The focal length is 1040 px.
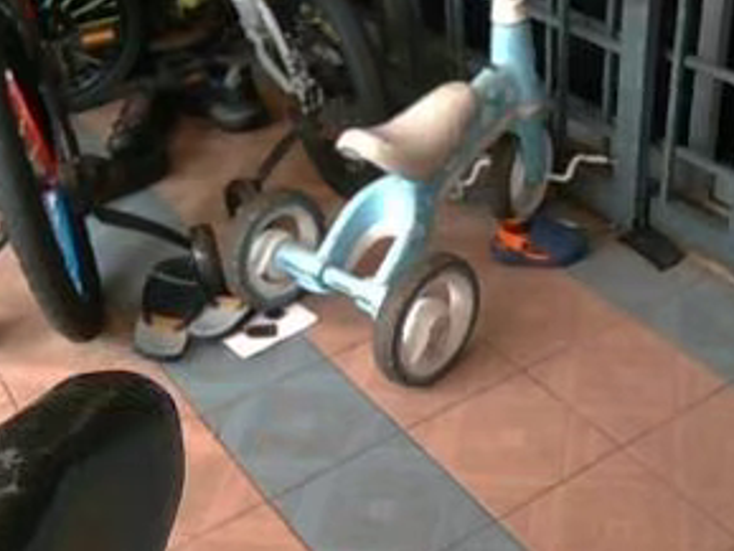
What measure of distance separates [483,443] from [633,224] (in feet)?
1.576

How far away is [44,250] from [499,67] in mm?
651

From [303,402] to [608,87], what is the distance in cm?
63.2

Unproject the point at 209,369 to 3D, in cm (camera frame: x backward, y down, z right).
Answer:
(-141.3, 12.8, -21.0)

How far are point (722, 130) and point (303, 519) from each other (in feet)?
2.594

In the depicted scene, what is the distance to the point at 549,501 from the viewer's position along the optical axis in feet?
3.792

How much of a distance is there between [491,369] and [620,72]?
1.519 feet

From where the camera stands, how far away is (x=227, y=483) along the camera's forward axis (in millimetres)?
1239

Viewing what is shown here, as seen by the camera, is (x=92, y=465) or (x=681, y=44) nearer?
(x=92, y=465)

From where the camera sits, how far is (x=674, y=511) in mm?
1121

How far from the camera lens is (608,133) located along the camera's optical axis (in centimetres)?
153.1

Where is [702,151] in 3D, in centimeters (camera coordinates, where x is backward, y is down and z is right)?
(-144.2, -17.5, 47.2)

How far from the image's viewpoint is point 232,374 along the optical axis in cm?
140.3

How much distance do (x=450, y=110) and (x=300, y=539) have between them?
0.594 metres

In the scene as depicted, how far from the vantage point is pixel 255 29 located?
5.941 feet

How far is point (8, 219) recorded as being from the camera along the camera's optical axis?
4.012 feet

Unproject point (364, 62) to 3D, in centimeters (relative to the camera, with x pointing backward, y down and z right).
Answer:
(-150.0, -30.0, 0.0)

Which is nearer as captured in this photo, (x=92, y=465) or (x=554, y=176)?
(x=92, y=465)

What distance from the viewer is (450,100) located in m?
1.397

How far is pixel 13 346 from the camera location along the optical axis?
148.9cm
